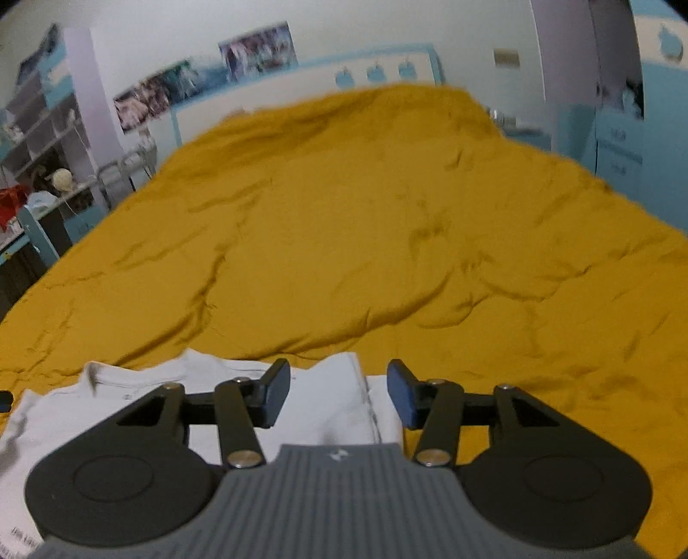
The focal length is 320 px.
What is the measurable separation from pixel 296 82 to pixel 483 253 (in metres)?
1.64

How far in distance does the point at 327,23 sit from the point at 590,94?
56.61 inches

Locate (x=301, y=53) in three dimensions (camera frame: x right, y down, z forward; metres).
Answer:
(-0.235, -1.299, 1.415)

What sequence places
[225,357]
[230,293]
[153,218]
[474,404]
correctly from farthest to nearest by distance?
[153,218]
[230,293]
[225,357]
[474,404]

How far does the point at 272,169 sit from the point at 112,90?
1673 millimetres

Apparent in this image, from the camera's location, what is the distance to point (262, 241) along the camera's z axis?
1.743 ft

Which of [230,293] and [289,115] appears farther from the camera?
[289,115]

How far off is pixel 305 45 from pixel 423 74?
663 millimetres

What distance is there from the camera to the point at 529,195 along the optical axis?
18.56 inches

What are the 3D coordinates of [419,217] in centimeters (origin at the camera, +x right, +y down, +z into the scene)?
(11.3, -11.0, 47.5)

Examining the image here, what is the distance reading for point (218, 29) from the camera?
51.41 inches

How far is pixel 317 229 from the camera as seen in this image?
519 millimetres

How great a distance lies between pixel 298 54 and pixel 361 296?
5.613ft

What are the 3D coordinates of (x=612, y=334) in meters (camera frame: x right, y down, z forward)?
(0.233, 0.038, 0.207)

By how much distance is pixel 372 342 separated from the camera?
0.923 feet

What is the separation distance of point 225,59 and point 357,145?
1128mm

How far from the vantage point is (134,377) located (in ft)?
0.98

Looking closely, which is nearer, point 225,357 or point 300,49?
point 225,357

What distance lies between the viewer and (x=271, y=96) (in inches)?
60.72

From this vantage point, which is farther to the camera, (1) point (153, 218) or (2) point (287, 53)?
(2) point (287, 53)

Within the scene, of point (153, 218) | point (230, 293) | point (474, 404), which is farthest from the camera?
point (153, 218)

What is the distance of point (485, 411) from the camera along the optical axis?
0.268 feet

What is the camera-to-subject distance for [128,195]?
1639 millimetres
